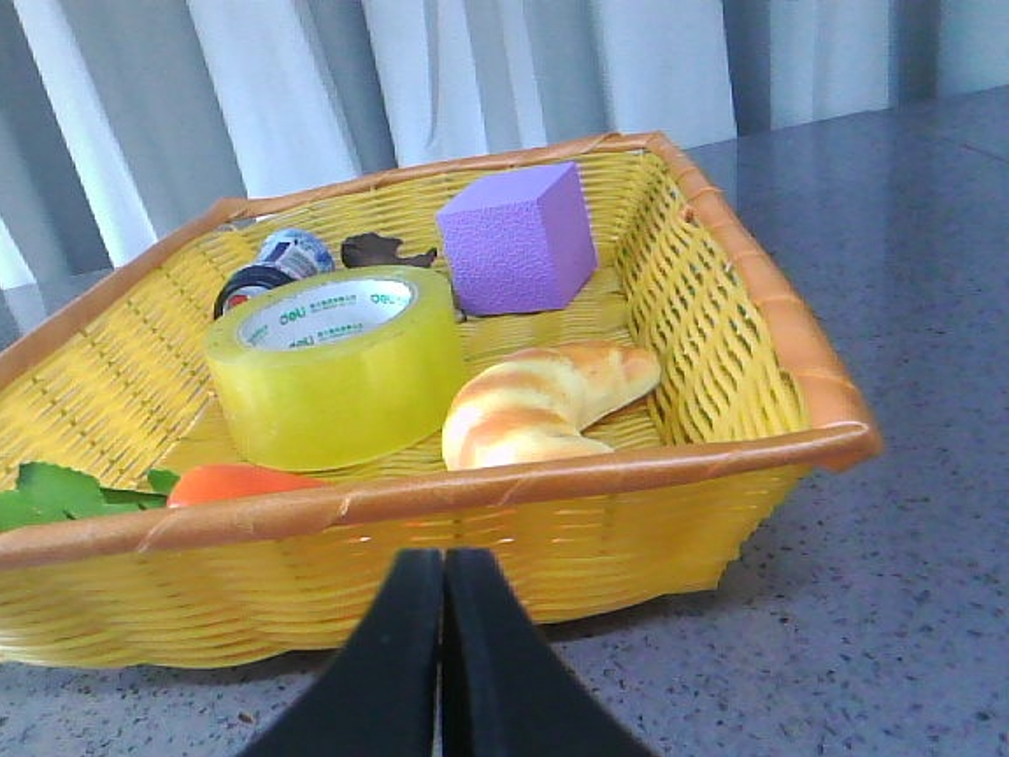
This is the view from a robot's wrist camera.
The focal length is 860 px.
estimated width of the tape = 10.5cm
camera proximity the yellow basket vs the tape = the yellow basket
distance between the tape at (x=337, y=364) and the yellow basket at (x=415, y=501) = 15.5cm
